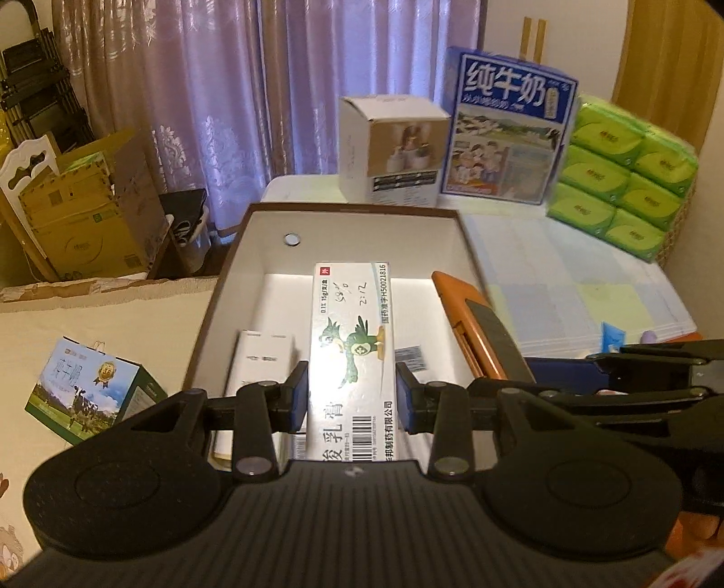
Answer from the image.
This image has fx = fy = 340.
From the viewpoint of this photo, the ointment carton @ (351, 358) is 0.144 m away.
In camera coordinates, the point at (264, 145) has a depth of 1.399 m.
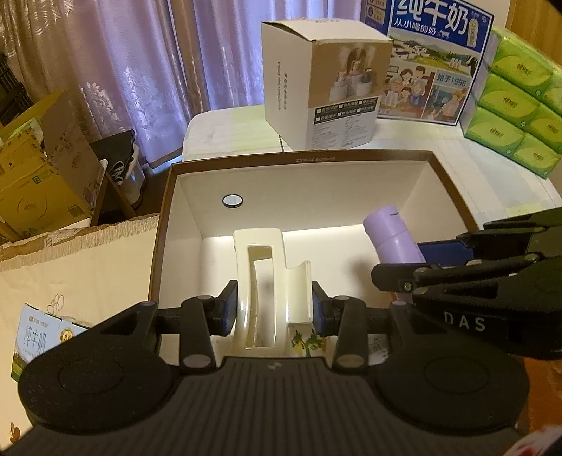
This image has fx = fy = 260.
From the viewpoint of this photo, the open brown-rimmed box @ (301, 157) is 0.218 m away.
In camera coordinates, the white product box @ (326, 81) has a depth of 0.276 m.
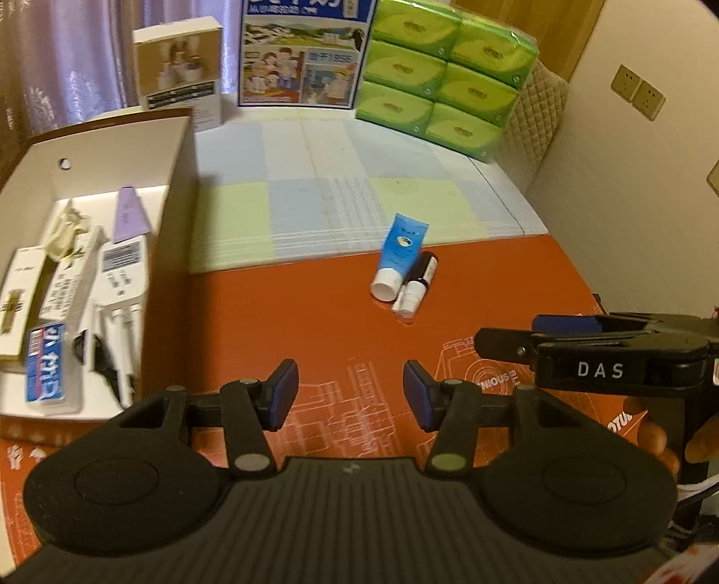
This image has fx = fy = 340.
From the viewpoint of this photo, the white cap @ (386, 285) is 0.342 m away.
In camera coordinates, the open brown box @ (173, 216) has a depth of 0.259 m.
